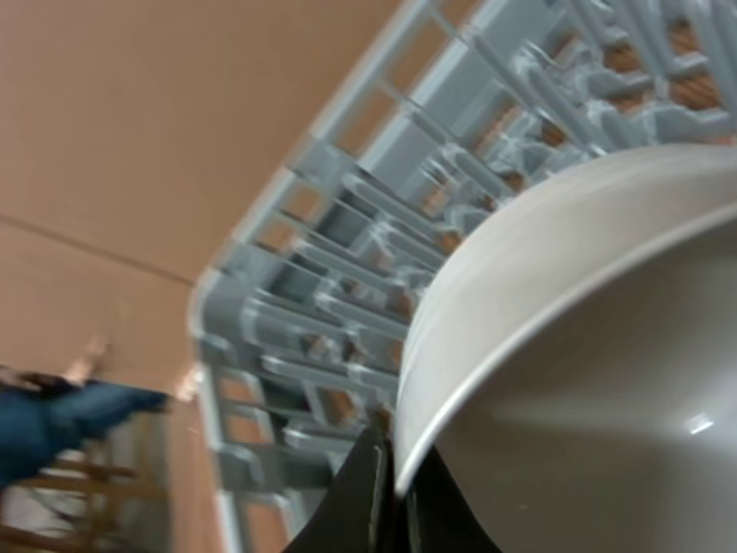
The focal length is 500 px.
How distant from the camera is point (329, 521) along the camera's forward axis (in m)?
0.062

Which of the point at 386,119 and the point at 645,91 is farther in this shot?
the point at 386,119

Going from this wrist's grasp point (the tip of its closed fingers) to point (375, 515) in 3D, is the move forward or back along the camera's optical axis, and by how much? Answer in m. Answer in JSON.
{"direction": "back", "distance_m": 0.031}

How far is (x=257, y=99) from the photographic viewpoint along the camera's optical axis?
39.5cm

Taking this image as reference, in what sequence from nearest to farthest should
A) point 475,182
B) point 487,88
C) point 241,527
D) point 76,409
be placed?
1. point 241,527
2. point 475,182
3. point 487,88
4. point 76,409

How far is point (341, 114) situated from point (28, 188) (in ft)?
0.795

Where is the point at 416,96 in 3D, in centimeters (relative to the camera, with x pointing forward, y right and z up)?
(34.1, 3.4, 12.4)

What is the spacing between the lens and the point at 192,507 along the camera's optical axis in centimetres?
49.0

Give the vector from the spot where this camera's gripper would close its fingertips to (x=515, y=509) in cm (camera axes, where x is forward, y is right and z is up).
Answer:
(2.5, 3.2, -2.3)

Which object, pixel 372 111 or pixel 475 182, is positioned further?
pixel 372 111

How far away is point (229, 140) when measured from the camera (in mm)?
410

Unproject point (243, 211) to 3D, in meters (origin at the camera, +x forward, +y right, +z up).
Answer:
(0.454, -0.111, 0.058)

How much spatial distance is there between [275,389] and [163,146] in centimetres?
20.6

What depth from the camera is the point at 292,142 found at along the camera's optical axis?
1.403 ft

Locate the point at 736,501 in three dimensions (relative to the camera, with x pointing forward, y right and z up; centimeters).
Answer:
(11.0, 8.6, -5.2)

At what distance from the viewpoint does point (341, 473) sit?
7.6 centimetres

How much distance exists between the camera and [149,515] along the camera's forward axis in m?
2.008

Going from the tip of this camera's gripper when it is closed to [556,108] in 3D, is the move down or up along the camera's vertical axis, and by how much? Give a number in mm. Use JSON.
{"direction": "up", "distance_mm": 121}

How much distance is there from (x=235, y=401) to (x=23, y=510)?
8.337 ft

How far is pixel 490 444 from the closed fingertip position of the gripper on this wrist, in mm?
41

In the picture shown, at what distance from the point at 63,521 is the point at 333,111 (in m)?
2.572

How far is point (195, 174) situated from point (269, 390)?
7.44 inches

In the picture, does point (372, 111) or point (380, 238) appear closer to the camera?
point (372, 111)

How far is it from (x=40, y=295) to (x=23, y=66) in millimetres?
193

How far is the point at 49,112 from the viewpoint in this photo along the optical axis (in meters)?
0.355

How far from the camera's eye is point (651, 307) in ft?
0.390

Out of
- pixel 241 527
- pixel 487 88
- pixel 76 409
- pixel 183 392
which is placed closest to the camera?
pixel 241 527
